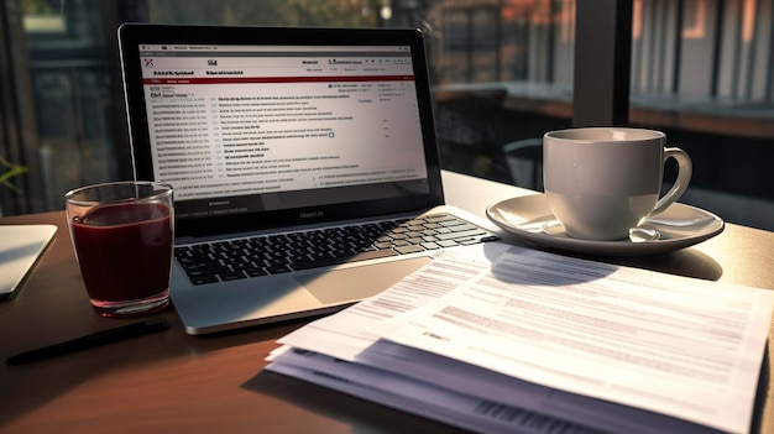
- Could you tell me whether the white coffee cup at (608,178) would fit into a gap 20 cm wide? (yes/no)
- yes
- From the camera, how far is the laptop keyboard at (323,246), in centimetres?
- approximately 87 cm
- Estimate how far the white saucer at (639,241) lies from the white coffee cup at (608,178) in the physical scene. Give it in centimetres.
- approximately 5 cm
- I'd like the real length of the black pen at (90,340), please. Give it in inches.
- approximately 4 in
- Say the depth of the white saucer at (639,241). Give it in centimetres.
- approximately 83 cm
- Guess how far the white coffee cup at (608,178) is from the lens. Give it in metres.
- approximately 0.83 m
